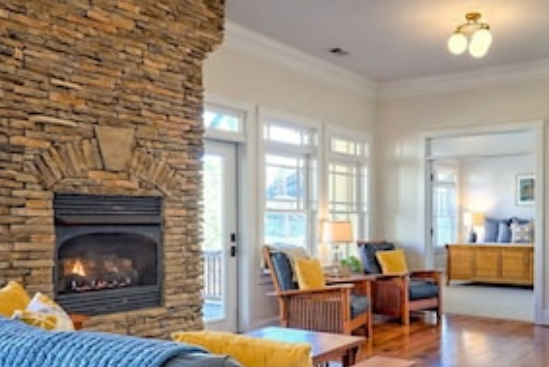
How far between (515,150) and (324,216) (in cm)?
467

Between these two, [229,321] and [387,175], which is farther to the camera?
[387,175]

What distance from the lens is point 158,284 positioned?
437cm

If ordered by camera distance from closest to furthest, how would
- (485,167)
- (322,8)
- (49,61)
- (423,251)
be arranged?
(49,61)
(322,8)
(423,251)
(485,167)

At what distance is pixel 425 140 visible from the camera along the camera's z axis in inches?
271

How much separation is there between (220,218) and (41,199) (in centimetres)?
211

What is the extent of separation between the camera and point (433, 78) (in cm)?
683

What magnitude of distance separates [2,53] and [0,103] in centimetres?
28

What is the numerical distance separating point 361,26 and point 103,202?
2786mm

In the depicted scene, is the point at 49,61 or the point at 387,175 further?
the point at 387,175

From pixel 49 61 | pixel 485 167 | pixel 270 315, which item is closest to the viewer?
pixel 49 61

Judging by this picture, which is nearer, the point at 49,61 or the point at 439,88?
the point at 49,61

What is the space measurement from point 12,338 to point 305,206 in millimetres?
4732

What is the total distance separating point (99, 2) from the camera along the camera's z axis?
401 centimetres

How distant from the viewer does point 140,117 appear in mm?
4258

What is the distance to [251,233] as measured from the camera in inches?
219

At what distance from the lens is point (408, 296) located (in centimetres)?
580

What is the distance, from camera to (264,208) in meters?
5.78

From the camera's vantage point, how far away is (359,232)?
712 centimetres

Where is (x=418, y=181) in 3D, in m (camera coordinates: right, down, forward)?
(1.84, -0.02, 6.94)

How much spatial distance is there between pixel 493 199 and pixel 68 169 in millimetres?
8372

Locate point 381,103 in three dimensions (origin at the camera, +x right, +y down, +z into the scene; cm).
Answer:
(144, -104, 736)

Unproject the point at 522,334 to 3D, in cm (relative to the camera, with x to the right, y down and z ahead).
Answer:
(252, 153, 527)
